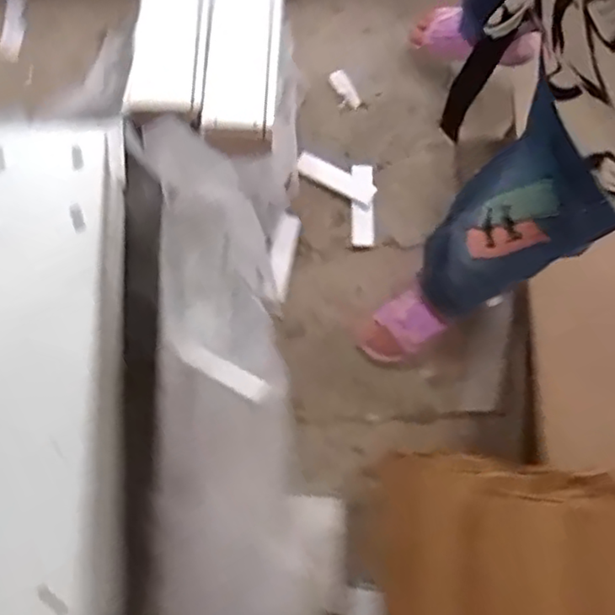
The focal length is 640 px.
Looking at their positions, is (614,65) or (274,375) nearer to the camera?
(614,65)

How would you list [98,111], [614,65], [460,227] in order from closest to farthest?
1. [614,65]
2. [460,227]
3. [98,111]

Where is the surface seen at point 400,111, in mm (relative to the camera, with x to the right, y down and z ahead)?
(188, -396, 1282)

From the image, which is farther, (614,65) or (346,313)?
(346,313)

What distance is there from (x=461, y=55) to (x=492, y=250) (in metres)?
0.658

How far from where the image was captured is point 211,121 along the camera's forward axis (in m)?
1.017

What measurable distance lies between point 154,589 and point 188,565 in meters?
0.060

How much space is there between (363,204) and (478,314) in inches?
11.60

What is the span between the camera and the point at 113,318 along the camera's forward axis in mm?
989

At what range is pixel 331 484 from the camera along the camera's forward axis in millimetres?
1124

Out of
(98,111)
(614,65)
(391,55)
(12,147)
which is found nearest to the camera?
(614,65)

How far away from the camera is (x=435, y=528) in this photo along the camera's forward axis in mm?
767

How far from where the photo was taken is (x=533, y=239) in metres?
0.723

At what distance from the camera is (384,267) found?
1.222 meters

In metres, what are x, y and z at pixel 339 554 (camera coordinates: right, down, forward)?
(0.051, 0.400, 1.095)

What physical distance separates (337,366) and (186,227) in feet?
1.210

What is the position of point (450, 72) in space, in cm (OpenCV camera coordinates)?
(28.6, -47.3, 127.2)

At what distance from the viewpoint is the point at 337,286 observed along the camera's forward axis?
121.3 centimetres

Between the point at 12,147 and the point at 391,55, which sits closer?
the point at 12,147

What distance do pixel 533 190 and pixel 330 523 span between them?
66.7cm

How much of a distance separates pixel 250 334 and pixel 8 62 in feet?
2.568

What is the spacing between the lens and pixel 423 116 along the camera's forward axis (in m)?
1.271

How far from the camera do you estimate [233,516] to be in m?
1.080
